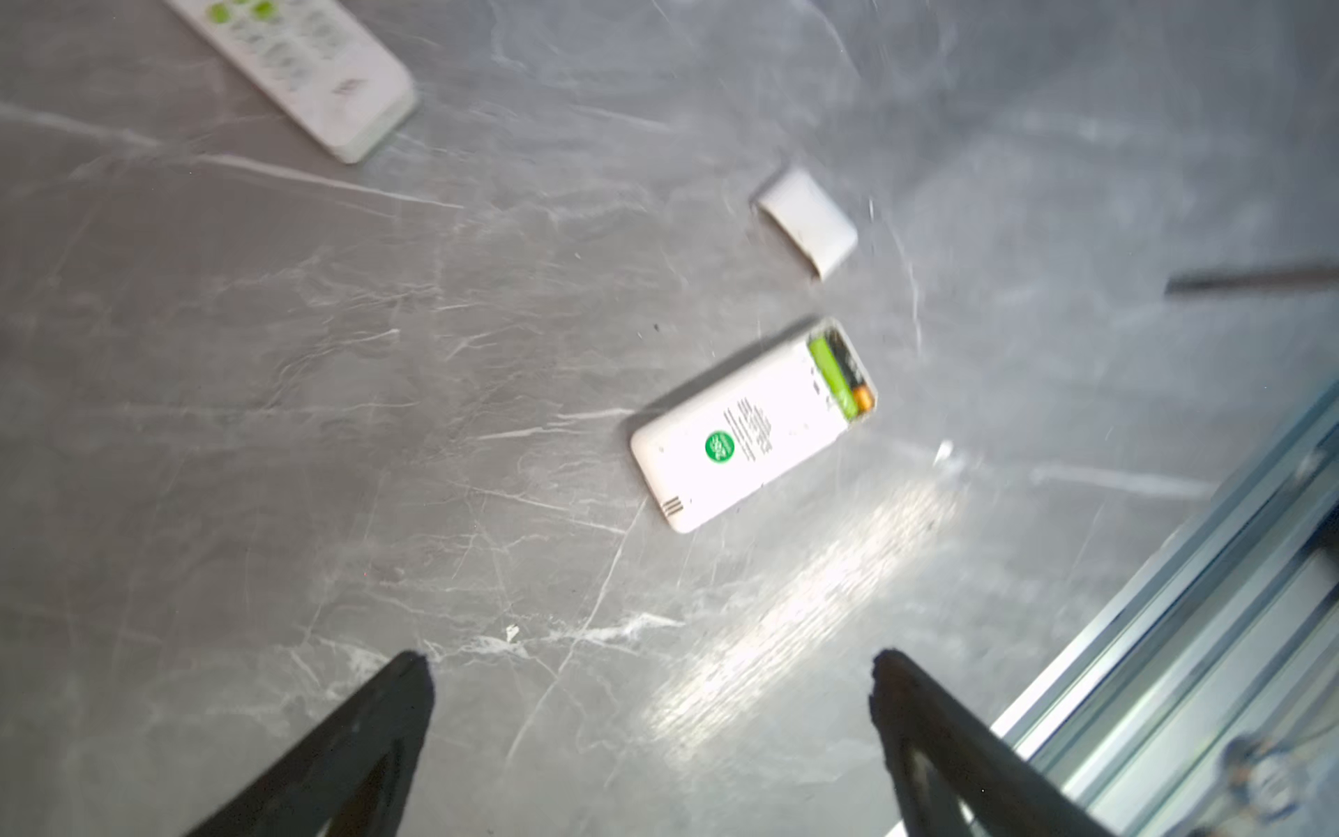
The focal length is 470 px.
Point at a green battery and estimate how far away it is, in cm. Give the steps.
Position in the image: (820, 350)
Endpoints: (814, 339), (855, 416)
Size in pixels = √((855 - 814)² + (416 - 339)²) = 87 px
True size ≈ 4.4 cm
Distance from the camera = focal length · true size / size in pixels = 470 · 4.4 / 87 = 23.8 cm
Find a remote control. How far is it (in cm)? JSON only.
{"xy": [300, 44], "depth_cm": 23.2}
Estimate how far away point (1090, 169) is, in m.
0.289
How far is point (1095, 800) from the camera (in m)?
0.256
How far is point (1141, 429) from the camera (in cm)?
27.7
